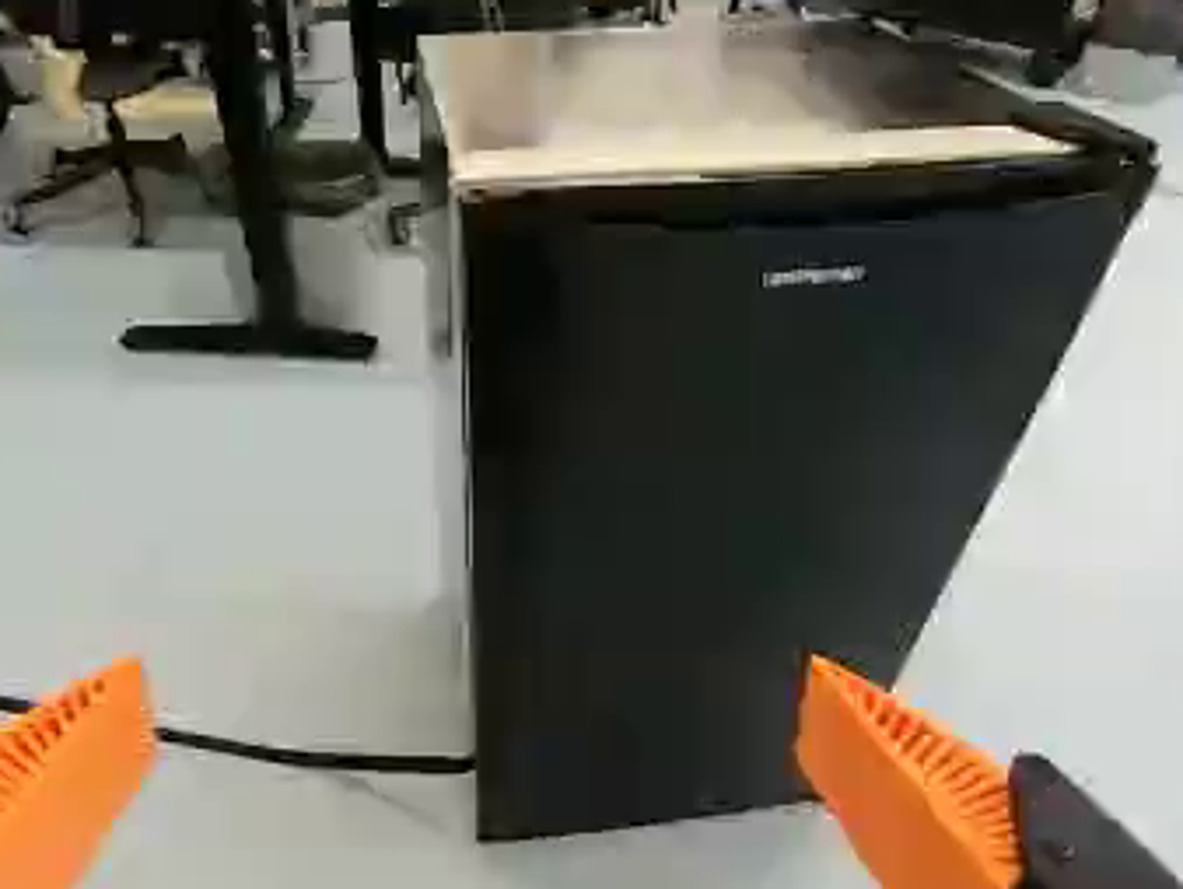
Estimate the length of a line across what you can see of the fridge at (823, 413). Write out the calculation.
True span ≈ 46.7 cm
Edge pixels: (457, 440), (1043, 398)
Span in the image = √((1043 - 457)² + (440 - 398)²) = 588 px
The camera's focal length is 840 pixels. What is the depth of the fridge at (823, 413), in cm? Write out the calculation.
Distance from the camera = focal length × true span / span in the image = 840 × 46.7 / 588 = 66.7 cm
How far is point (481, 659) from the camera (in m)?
0.77
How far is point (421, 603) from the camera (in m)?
1.22
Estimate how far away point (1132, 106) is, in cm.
328.6
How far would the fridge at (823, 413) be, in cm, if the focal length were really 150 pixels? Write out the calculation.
Distance from the camera = focal length × true span / span in the image = 150 × 46.7 / 588 = 11.9 cm
